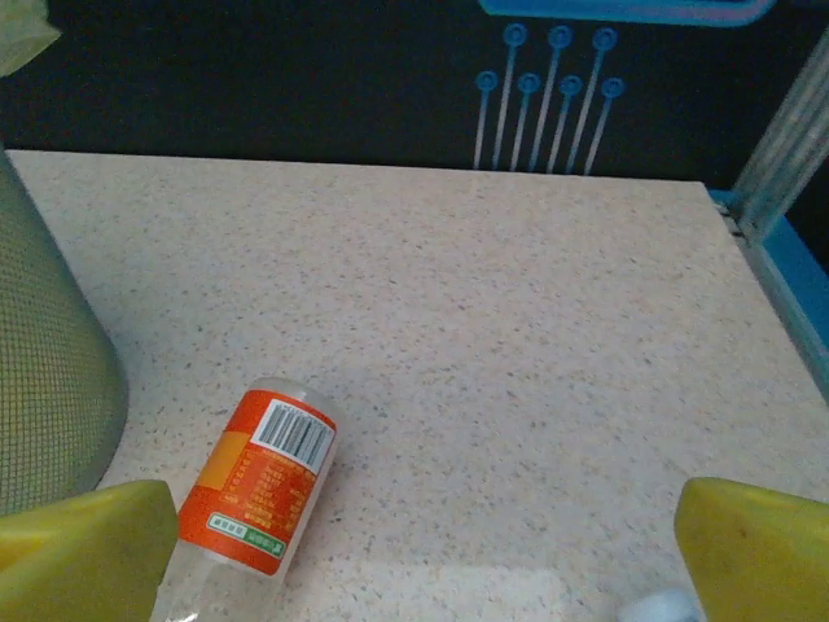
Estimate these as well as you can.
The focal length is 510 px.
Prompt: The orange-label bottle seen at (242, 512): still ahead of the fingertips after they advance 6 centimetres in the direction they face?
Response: yes

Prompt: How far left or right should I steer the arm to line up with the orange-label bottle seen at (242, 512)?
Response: About 7.8 centimetres to the left, I think.

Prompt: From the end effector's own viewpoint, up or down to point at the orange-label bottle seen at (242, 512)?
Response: Needs to go down.

